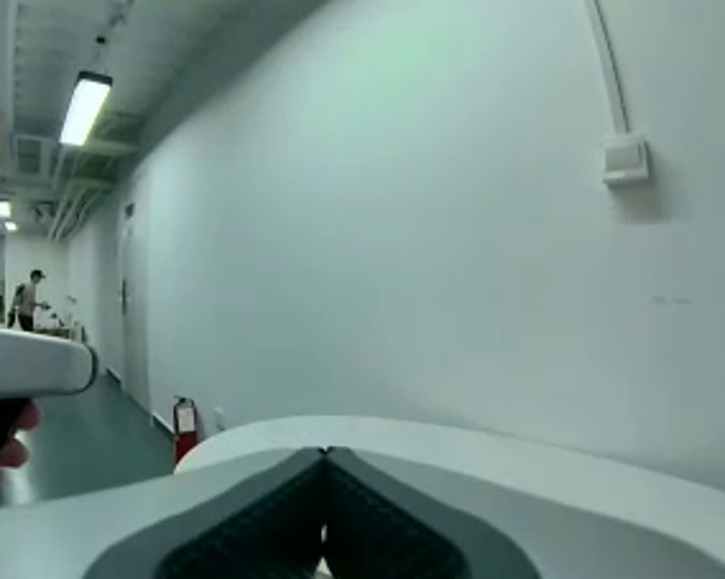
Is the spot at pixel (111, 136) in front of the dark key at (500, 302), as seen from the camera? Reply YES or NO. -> I don't see a dark key.
I want the one farther from the camera, the spot at pixel (123, 317) or the spot at pixel (611, 506). Reply in plain English. -> In terms of distance to the camera, between the spot at pixel (123, 317) and the spot at pixel (611, 506) the larger belongs to the spot at pixel (123, 317).
Does this frame include the table? Reply YES or NO. -> YES
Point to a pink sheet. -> I can't see the pink sheet here.
